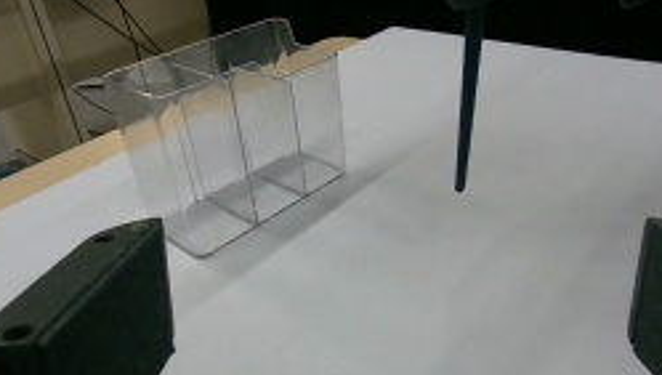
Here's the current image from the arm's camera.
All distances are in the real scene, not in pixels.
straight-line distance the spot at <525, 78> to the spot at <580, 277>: 291 mm
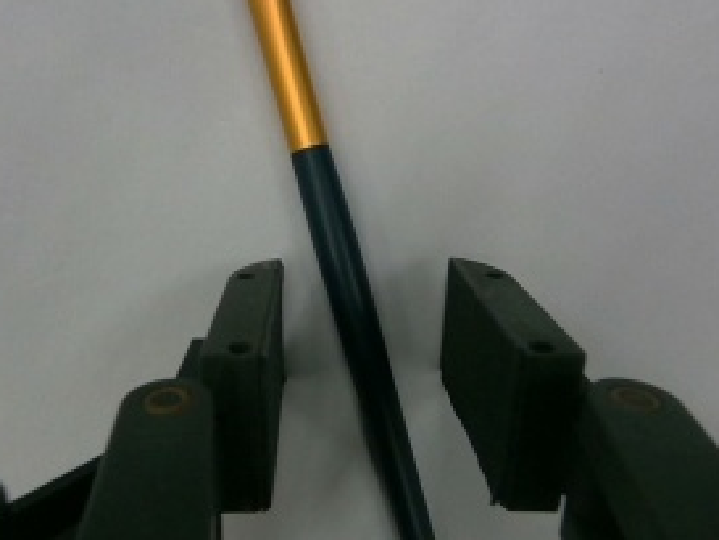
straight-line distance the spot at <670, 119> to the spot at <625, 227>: 23 mm
